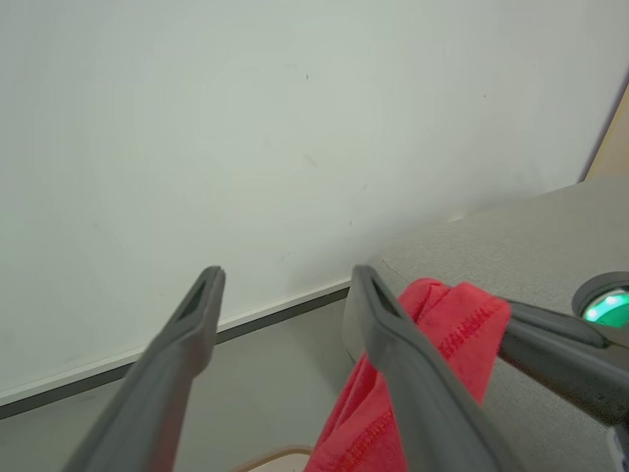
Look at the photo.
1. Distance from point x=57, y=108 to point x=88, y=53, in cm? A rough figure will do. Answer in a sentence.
The direct distance between point x=88, y=53 and point x=57, y=108 works out to 9 centimeters.
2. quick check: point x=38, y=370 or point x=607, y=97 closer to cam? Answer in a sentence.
Measured from the camera, the closer of point x=38, y=370 and point x=607, y=97 is point x=38, y=370.
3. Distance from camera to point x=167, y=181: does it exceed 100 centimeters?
no
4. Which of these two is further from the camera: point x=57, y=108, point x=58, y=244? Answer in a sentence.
From the camera's viewpoint, the farther of point x=57, y=108 and point x=58, y=244 is point x=58, y=244.
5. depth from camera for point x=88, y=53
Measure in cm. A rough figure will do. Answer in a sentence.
Seen from the camera, point x=88, y=53 lies at a depth of 42 centimeters.
